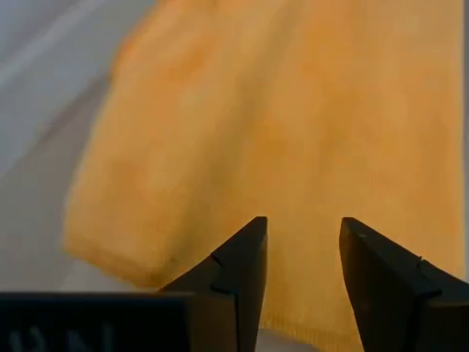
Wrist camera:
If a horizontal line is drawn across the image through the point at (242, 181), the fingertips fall below it.
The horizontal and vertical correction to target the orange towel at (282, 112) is 0.01 metres to the left and 0.03 metres up.
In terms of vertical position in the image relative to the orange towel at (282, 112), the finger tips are further down.
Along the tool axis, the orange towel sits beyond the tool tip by 0.07 metres.
